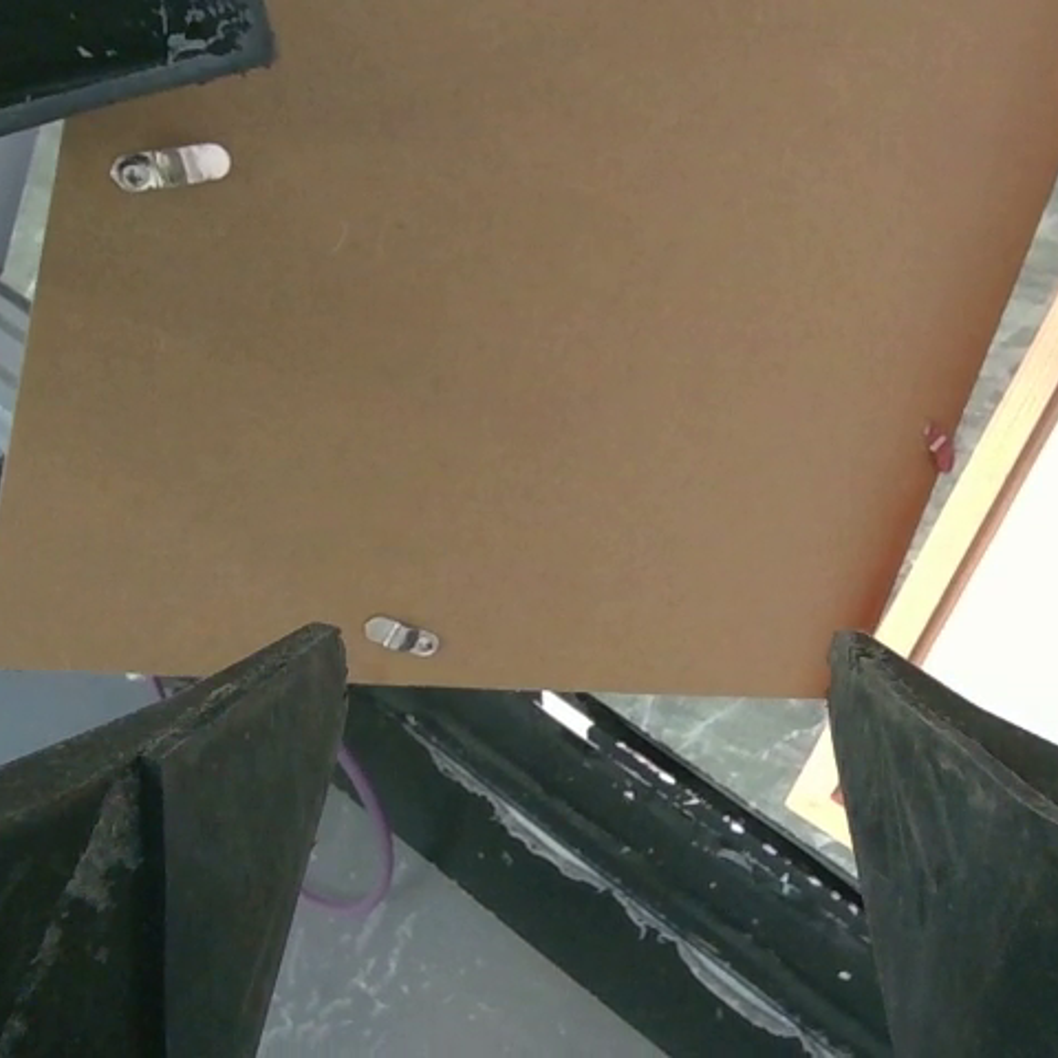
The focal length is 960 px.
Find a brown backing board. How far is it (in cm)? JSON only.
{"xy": [494, 375], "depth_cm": 25.6}
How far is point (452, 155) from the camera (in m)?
0.230
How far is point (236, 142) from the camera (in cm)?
20.6
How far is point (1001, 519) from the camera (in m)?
0.363
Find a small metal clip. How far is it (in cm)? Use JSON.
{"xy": [411, 640], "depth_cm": 27.4}
